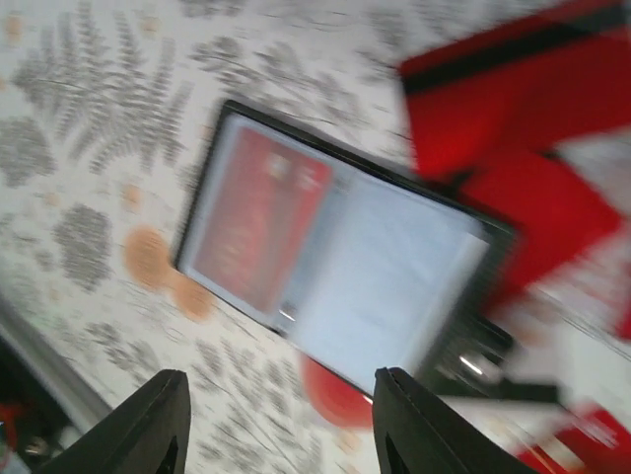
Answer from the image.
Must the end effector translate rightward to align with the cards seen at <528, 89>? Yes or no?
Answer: Yes
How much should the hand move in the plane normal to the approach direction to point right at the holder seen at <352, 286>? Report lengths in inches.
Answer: 1.2 in to the right, 1.4 in down
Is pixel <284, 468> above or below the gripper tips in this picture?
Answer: Below
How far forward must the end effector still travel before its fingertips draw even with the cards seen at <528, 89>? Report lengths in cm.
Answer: Around 10.8 cm
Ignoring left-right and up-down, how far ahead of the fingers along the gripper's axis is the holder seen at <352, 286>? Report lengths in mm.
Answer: Around 103 mm
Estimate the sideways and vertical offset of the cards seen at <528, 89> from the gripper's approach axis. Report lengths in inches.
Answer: 3.7 in to the right, 2.1 in up
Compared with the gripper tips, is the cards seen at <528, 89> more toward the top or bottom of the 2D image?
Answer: Top
